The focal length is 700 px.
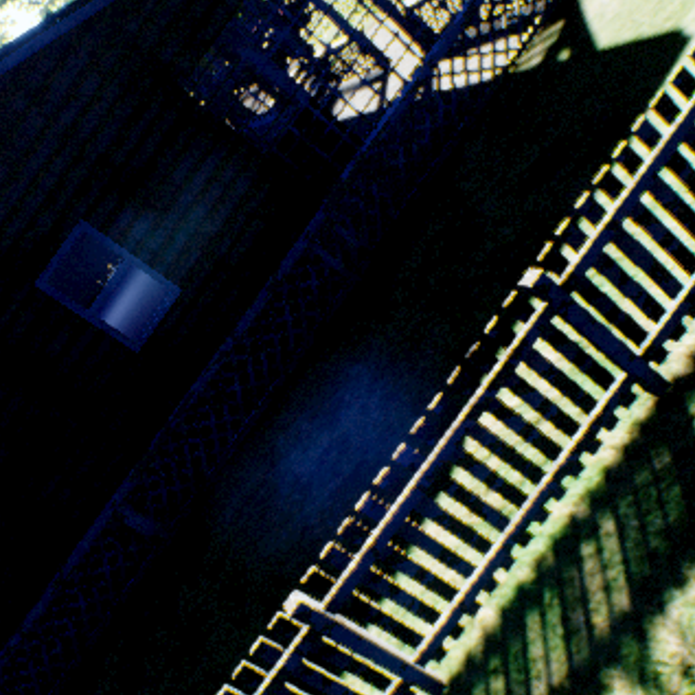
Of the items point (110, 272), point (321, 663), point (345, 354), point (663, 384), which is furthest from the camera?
point (110, 272)

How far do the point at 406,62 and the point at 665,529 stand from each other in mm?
12326

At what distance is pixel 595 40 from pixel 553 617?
6906mm

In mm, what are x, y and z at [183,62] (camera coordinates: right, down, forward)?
(-1983, -3394, 8028)

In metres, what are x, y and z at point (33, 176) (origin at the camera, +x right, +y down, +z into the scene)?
(-3.89, -2.12, 8.11)

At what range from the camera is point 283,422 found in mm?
9228

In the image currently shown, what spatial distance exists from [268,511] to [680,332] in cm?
483

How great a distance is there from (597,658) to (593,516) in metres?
0.91

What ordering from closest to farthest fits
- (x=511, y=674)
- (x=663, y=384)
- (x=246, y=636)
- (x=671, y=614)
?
(x=671, y=614) → (x=511, y=674) → (x=663, y=384) → (x=246, y=636)

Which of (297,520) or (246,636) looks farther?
(297,520)

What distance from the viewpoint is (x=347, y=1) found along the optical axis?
25.5 meters

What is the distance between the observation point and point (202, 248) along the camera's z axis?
9079mm

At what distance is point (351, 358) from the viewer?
8794 mm

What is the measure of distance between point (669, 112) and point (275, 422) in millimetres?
6134

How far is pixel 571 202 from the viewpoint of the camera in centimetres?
715

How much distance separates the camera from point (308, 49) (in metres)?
18.8

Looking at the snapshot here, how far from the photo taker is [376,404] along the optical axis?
7.72 meters

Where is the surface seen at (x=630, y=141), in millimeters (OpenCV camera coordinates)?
(2579, -1951, 6999)

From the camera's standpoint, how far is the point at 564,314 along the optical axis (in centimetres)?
462

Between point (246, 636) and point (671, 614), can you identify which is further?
point (246, 636)

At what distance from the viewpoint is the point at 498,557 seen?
4914 mm

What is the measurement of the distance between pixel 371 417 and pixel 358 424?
0.68ft

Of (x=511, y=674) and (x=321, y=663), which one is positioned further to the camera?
(x=321, y=663)
